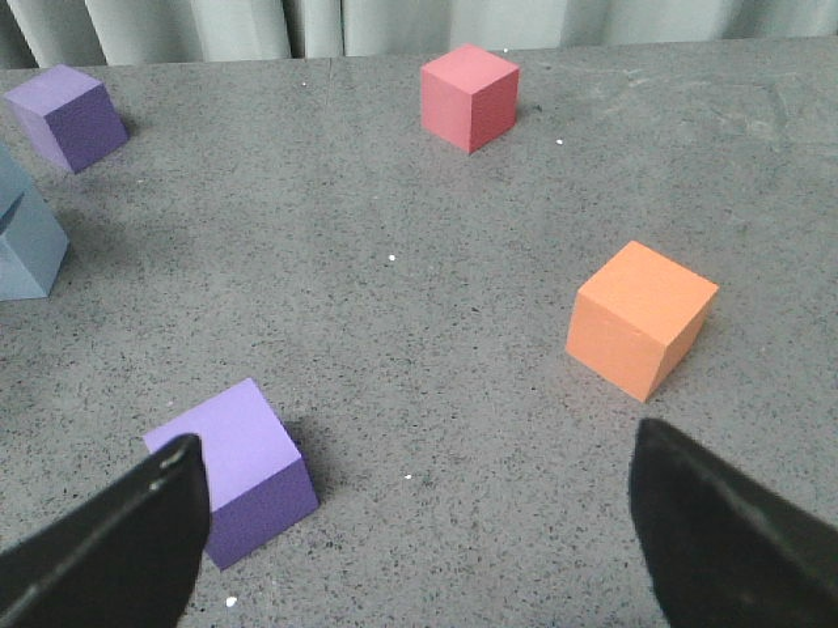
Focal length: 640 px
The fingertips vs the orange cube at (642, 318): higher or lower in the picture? In the picture, the fingertips appear lower than the orange cube at (642, 318).
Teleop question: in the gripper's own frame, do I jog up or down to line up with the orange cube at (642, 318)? You'd move down.
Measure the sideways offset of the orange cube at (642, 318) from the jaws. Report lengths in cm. Roughly 12.5cm right.
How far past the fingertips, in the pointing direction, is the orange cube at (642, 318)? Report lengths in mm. 244mm forward.
